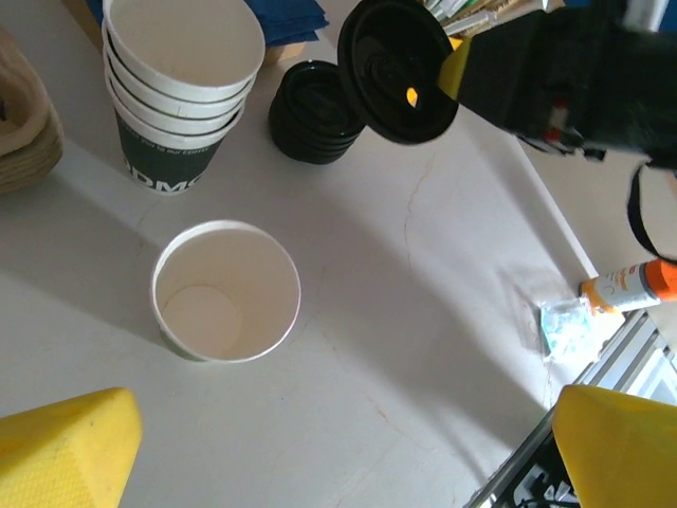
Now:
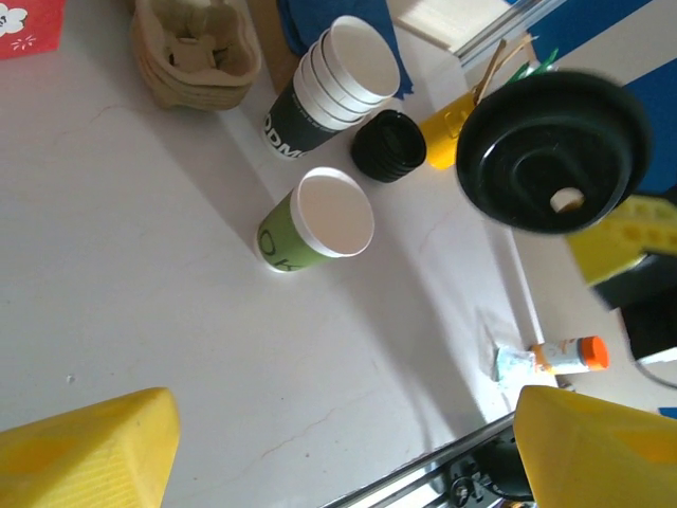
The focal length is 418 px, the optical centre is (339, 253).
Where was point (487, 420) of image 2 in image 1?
[546, 407]
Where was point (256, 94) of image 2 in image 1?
[106, 117]
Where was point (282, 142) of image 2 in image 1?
[154, 180]
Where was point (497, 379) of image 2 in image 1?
[547, 349]
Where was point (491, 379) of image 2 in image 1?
[539, 352]
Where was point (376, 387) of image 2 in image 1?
[390, 442]
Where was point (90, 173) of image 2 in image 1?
out of view
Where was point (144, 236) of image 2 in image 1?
out of view
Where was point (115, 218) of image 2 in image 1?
out of view
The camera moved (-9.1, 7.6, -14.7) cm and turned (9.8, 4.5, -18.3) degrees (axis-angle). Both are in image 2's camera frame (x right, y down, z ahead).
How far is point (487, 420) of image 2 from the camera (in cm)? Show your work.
In image 1: (546, 407)
Lens distortion: small
Without the rotation = (546, 407) rotated by (-9.8, -4.5, 18.3) degrees = (451, 545)
Disparity in y = 545 - 420 = 125 px
Pixels from centre = 545 - 253 = 292 px
Depth = (focal length * move down - pixels from centre * move ahead) / disparity = (418 * 7.6 - 292 * (-14.7)) / 125 = (3176.8 - (-4292.4)) / 125 = 7469.2 / 125 = 59.8 cm
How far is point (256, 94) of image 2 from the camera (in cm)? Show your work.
In image 1: (106, 117)
Lens distortion: small
Without the rotation = (106, 117) rotated by (-9.8, -4.5, 18.3) degrees = (120, 118)
Disparity in x = 120 - 256 = -136 px
Pixels from centre = 120 - 339 = -219 px
Depth = (focal length * move right - pixels from centre * move ahead) / disparity = (418 * (-9.1) - (-219) * (-14.7)) / (-136) = (-3803.8 - 3219.3) / (-136) = -7023.1 / (-136) = 51.6 cm
